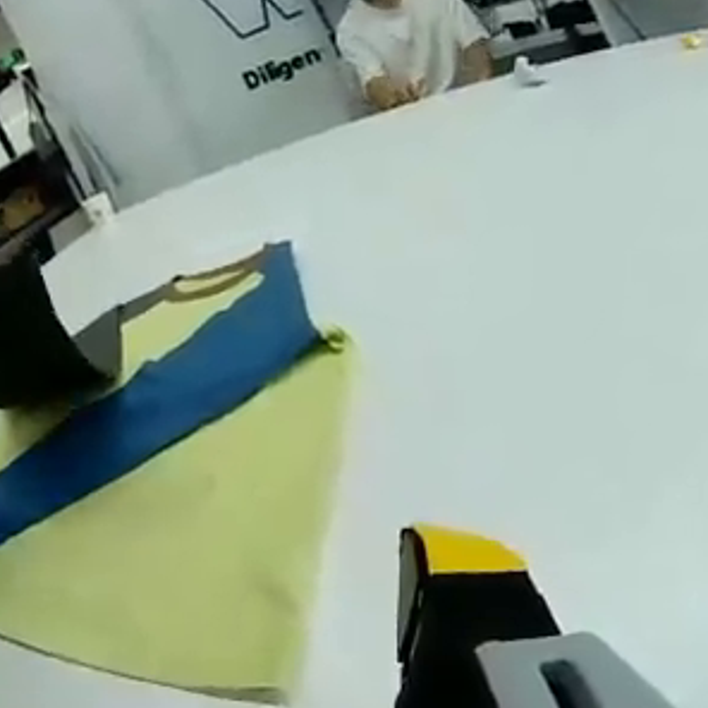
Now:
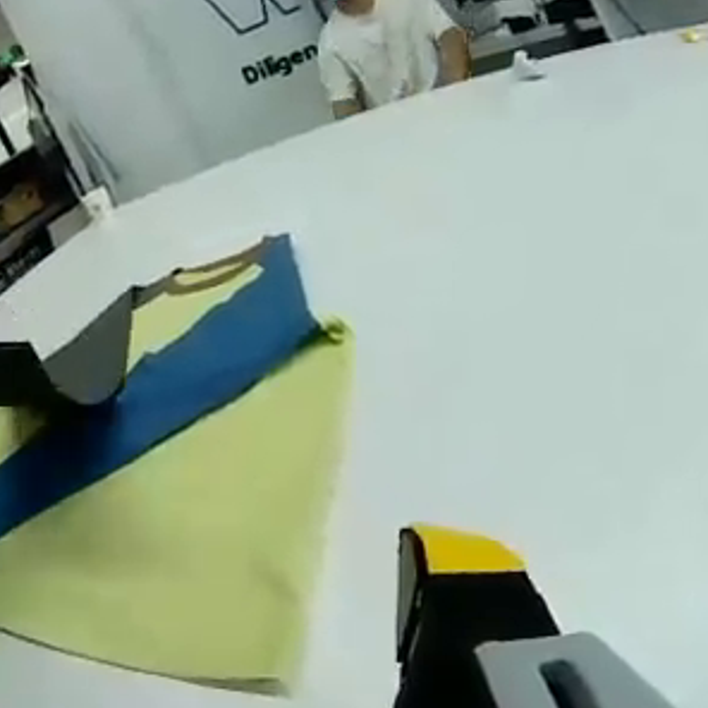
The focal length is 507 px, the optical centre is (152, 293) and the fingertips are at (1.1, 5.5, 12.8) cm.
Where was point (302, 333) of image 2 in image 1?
[303, 342]
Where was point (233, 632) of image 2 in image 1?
[232, 641]
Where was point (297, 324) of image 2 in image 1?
[298, 333]
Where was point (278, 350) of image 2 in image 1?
[279, 359]
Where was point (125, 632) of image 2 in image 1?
[125, 640]
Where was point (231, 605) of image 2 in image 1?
[231, 614]
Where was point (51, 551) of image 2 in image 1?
[49, 560]
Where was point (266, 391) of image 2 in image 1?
[267, 400]
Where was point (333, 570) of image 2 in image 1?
[333, 576]
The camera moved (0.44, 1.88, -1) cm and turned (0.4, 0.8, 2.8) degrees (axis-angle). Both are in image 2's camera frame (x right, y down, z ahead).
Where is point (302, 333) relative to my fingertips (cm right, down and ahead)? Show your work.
Same point in image 1: (303, 342)
Lens distortion: small
With the camera's turn undone = (303, 342) rotated by (-0.4, -0.8, -2.8) degrees = (298, 338)
Disparity in y = 338 - 333 = 5 px, too small to triangulate
Depth by eye ≈ 33.9 cm
Right of the camera ≈ 10.4 cm
Down from the camera ≈ 2.7 cm
Offset = (right, down, depth) - fingertips = (10.4, 2.7, 33.9) - (1.1, 5.5, 12.8) = (9.3, -2.8, 21.1) cm
If I closed now, would that point be between the fingertips? no
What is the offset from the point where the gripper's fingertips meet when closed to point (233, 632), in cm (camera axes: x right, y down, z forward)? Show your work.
Same point in image 1: (232, 641)
Lens distortion: too large to triangulate
Depth by eye ≈ 16.9 cm
Right of the camera ≈ 3.3 cm
Down from the camera ≈ 13.6 cm
Offset = (right, down, depth) - fingertips = (3.3, 13.6, 16.9) - (1.1, 5.5, 12.8) = (2.2, 8.1, 4.1) cm
If I closed now, would that point be between the fingertips? no
